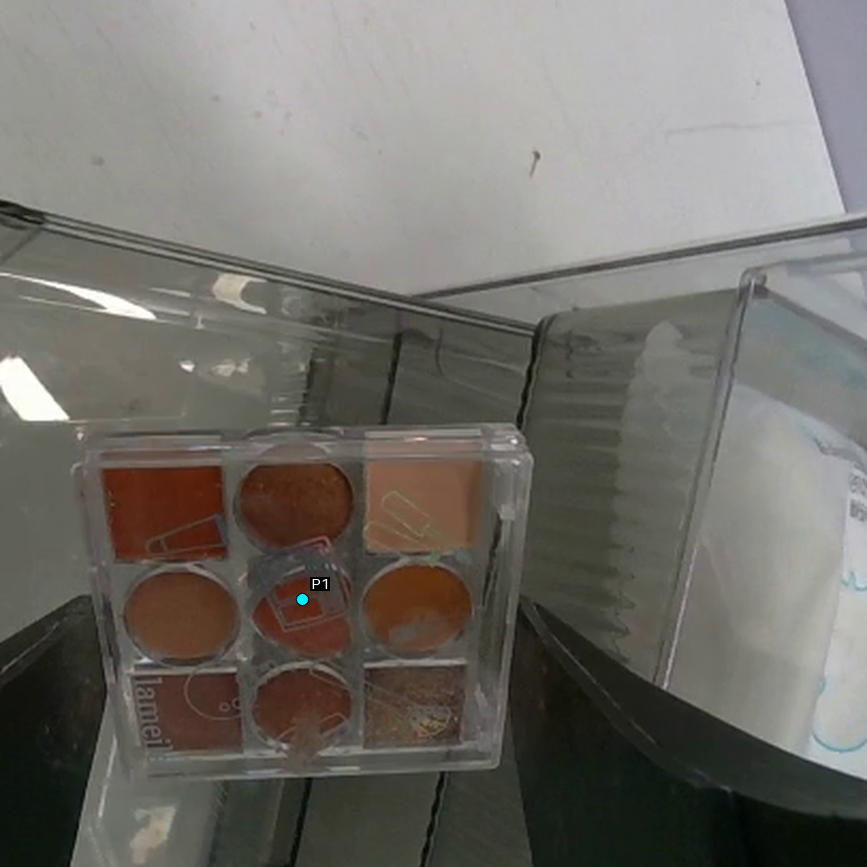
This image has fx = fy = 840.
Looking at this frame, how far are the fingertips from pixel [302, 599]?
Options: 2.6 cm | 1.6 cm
1.6 cm
